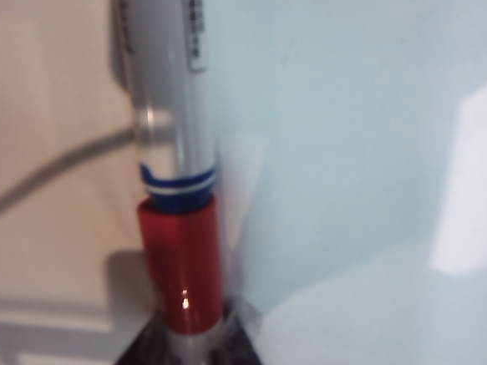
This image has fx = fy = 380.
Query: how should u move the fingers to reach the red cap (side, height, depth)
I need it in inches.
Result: Estimate: 0.1 inches to the left, 1.1 inches up and 0.2 inches back.
